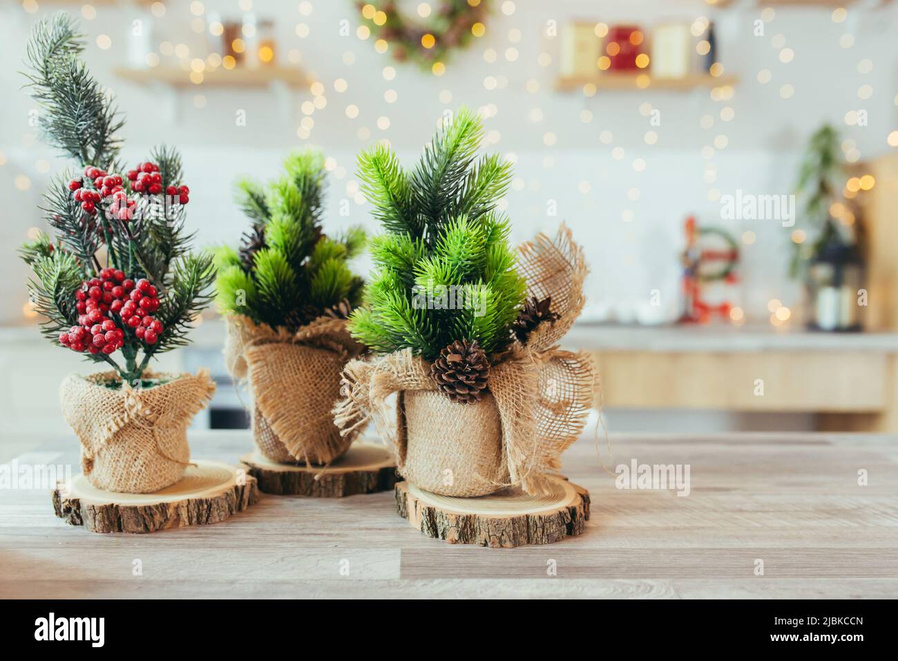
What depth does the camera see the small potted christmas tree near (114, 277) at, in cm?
56.7

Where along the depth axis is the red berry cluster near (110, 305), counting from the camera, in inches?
22.3

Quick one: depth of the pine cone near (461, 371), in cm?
55.4

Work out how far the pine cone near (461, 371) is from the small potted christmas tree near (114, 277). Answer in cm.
17.4

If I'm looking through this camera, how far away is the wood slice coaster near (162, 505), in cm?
56.7

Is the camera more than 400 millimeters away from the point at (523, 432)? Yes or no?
Yes

